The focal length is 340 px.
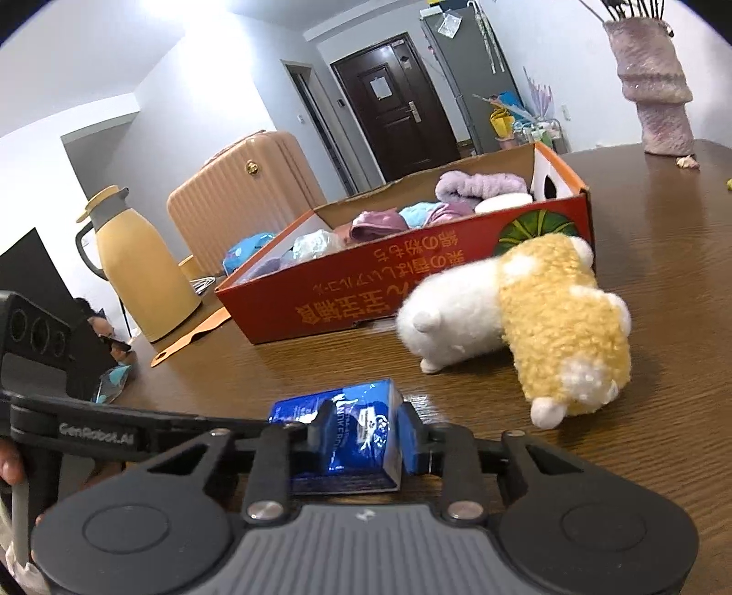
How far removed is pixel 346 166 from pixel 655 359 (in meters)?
3.889

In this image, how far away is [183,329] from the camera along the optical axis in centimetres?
54.3

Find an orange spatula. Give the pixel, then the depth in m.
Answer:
(210, 323), 0.474 m

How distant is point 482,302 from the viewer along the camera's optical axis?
16.6 centimetres

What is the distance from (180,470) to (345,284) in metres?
0.197

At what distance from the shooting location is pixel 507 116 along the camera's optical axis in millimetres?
2030

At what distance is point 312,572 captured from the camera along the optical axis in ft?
0.130

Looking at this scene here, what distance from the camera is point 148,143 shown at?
8.593 feet

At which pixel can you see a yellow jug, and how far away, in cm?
(133, 270), 50.8 cm

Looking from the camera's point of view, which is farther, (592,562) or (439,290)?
(439,290)

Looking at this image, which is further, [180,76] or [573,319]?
[180,76]

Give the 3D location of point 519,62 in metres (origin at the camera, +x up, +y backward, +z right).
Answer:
(1.877, -1.658, 1.066)

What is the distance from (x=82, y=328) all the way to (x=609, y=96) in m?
1.617

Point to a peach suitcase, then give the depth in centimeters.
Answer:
(247, 197), 57.6 centimeters

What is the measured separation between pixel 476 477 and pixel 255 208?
62.8 centimetres

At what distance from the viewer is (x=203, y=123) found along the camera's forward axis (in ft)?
7.976

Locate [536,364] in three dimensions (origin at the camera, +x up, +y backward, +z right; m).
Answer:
(-0.014, -0.125, 0.068)

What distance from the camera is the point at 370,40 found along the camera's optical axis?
329.9cm

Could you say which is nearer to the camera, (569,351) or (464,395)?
(569,351)

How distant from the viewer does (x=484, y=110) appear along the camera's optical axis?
2324 millimetres
